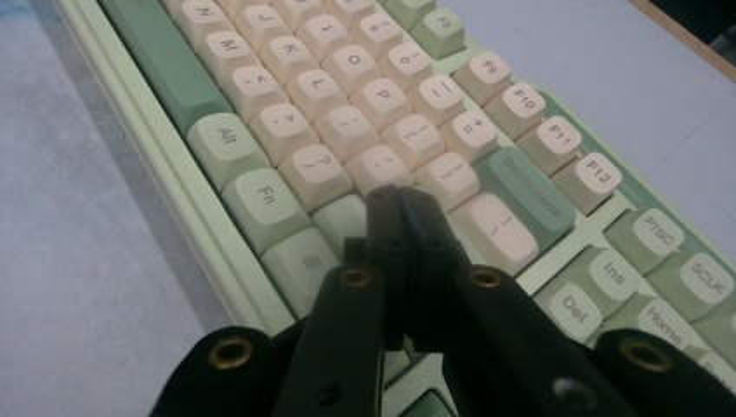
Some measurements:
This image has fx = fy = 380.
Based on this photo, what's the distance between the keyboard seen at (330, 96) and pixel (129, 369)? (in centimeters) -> 10.1
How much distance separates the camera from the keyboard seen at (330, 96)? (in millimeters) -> 129
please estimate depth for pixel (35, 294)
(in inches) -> 4.1
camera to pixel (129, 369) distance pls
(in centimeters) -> 10.1
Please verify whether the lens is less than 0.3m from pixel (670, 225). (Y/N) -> Y
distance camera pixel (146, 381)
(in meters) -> 0.101
